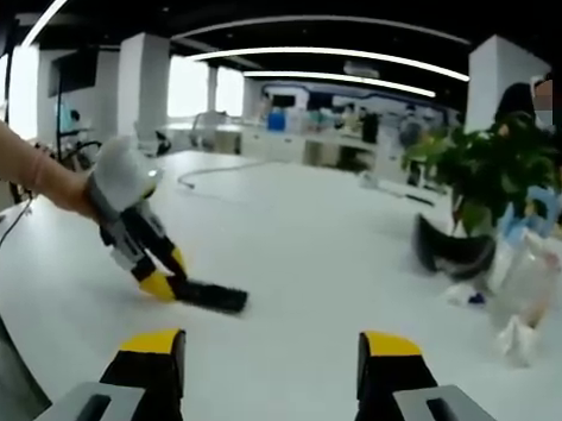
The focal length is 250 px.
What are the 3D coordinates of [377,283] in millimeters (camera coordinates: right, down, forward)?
(153, 115, 367)

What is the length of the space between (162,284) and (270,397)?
0.186 metres

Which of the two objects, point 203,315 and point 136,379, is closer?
point 136,379

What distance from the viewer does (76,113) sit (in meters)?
2.661

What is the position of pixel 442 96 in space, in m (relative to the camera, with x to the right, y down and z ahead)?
(3.093, -2.144, 3.701)

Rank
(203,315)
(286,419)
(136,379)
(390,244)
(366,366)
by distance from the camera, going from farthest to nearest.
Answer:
(390,244) → (203,315) → (286,419) → (366,366) → (136,379)

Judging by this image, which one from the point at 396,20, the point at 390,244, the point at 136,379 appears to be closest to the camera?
the point at 136,379

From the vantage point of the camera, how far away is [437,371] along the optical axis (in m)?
0.203

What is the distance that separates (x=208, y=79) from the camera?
4440mm

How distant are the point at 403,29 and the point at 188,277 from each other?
3.978 m

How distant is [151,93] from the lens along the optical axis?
3.134m

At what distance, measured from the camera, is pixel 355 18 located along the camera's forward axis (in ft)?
8.245

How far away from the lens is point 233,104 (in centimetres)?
467.0

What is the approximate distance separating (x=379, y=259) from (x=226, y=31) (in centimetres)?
432.1

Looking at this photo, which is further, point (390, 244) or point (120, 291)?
point (390, 244)

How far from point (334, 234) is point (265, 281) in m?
0.216

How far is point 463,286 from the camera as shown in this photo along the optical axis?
32.9cm

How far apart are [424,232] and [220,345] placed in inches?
15.00

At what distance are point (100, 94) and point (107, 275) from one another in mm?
4250

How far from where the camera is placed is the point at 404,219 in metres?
0.633

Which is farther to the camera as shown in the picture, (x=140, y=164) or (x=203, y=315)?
(x=203, y=315)

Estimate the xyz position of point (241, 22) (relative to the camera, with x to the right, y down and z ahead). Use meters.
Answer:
(-0.536, -2.768, 2.899)

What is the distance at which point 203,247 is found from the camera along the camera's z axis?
42.3 cm
